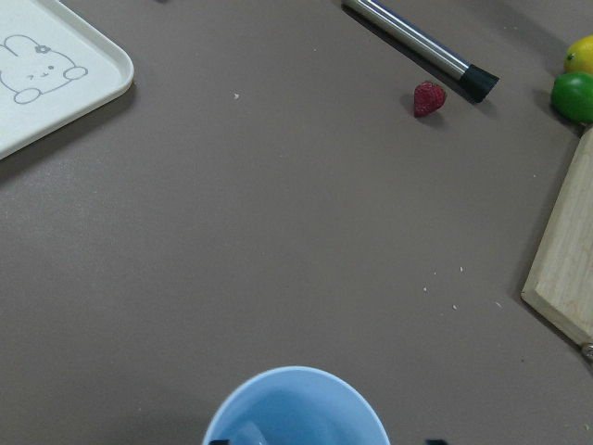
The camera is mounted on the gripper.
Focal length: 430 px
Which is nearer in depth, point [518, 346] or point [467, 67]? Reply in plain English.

Point [518, 346], it seems.

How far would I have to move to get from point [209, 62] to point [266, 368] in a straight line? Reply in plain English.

roughly 0.271 m

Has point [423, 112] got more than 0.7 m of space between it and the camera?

No.

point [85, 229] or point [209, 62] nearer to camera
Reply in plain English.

Point [85, 229] is closest.

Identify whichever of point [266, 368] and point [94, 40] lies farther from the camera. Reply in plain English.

Looks like point [94, 40].

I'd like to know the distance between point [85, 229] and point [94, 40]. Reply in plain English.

Roughly 0.173 m.

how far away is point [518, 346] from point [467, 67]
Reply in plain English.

It comes to 0.308 m.

